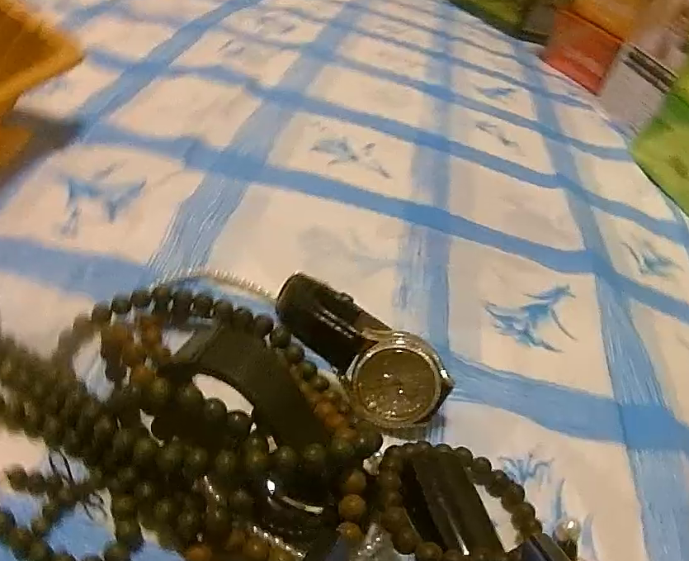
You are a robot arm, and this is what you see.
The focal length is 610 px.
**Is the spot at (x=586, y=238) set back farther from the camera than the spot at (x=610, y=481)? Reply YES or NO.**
YES

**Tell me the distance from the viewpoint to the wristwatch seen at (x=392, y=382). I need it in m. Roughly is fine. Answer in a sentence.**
The z-distance from the camera to the wristwatch seen at (x=392, y=382) is 0.21 metres.

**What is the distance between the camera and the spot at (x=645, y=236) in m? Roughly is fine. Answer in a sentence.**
The estimated depth of the spot at (x=645, y=236) from the camera is 0.41 metres.

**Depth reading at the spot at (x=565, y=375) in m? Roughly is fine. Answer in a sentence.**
From the viewpoint of this photo, the spot at (x=565, y=375) is 0.26 metres away.

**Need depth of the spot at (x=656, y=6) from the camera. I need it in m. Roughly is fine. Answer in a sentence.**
The estimated depth of the spot at (x=656, y=6) from the camera is 0.58 metres.

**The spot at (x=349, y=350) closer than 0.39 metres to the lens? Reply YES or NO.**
YES

